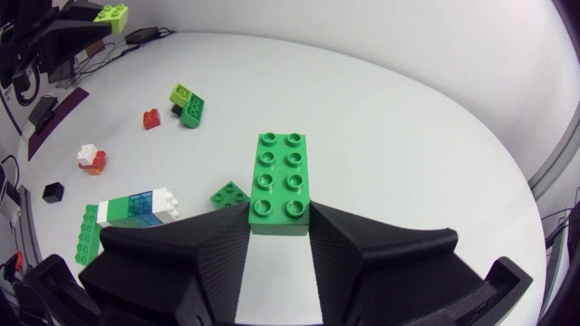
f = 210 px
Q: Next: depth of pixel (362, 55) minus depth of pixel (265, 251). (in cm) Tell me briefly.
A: 34.5 centimeters more distance.
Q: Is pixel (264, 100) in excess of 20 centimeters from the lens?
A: yes
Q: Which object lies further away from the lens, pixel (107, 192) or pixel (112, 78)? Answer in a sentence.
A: That would be pixel (112, 78).
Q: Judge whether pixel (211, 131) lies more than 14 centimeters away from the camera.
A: yes
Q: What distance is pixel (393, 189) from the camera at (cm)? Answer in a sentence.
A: The depth is 25.4 centimeters.
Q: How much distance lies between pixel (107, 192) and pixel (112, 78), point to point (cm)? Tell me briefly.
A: roughly 54.2 centimeters
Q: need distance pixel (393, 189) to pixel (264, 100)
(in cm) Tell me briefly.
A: Somewhere around 27.1 centimeters.
